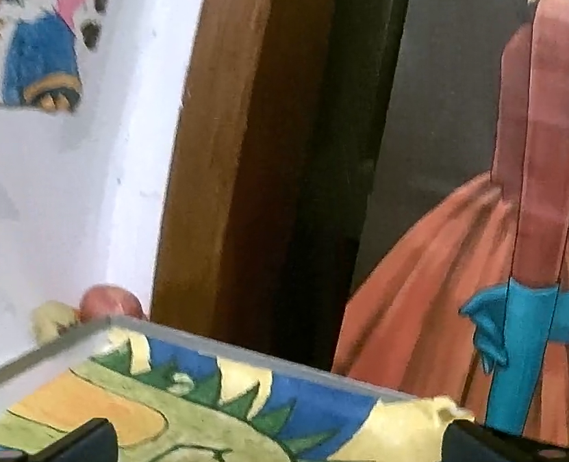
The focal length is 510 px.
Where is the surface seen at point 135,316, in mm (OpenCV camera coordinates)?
(-155, 87, 507)

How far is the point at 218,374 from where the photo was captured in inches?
17.81

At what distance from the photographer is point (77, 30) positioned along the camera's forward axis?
443 millimetres

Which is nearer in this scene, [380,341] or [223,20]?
[223,20]

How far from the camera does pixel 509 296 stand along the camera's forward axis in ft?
2.10

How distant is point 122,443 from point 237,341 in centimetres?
30.1

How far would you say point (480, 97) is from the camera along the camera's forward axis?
0.64 m

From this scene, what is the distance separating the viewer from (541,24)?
59.8 centimetres

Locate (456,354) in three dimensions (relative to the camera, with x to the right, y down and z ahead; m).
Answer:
(0.242, 0.169, 0.669)

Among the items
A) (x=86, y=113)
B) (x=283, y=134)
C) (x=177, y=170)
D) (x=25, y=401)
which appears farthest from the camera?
(x=283, y=134)

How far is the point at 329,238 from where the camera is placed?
28.16 inches

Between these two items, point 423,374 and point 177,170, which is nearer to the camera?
point 177,170

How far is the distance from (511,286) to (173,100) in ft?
1.60

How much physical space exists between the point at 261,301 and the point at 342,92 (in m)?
0.31

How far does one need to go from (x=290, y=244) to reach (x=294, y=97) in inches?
8.38

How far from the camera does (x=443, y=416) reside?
1.326 ft

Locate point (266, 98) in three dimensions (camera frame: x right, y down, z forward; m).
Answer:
(-0.020, -0.147, 0.547)

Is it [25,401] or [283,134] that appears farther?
[283,134]

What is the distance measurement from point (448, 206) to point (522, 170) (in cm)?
11.4

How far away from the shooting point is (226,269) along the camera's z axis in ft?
1.81

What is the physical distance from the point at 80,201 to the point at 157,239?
97 mm

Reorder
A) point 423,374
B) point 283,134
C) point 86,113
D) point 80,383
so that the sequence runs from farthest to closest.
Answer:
point 423,374, point 283,134, point 86,113, point 80,383

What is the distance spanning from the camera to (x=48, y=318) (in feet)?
1.47
